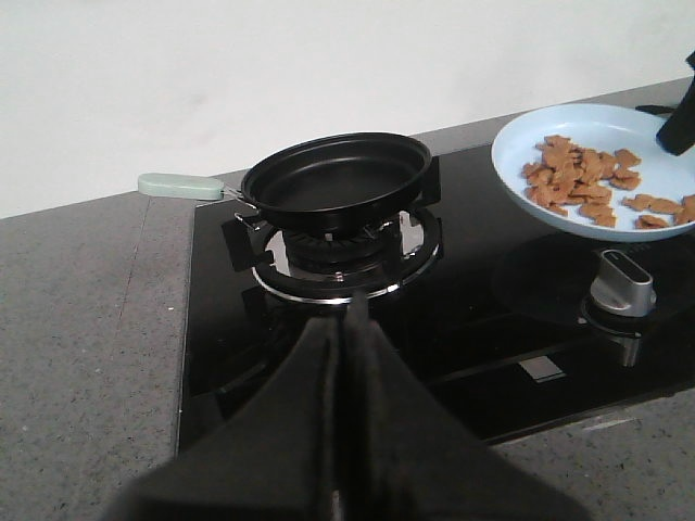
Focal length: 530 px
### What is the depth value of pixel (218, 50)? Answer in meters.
0.66 meters

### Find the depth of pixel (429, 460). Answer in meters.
0.06 meters

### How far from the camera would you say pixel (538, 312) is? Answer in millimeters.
396 millimeters

